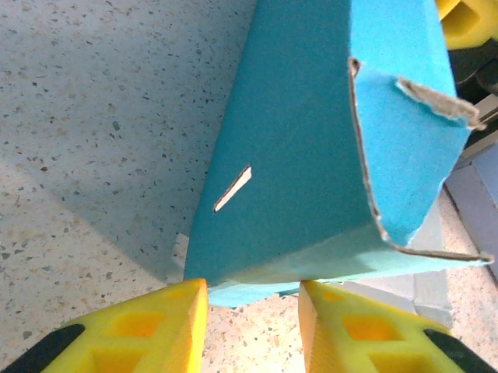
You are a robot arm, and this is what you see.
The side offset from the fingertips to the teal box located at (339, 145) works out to 0.016 m to the right.
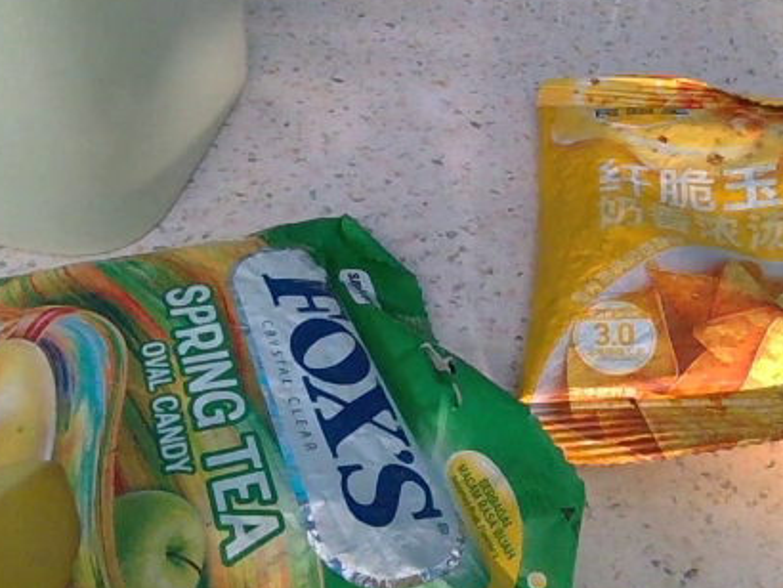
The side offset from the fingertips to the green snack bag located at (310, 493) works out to 0.025 m to the left.
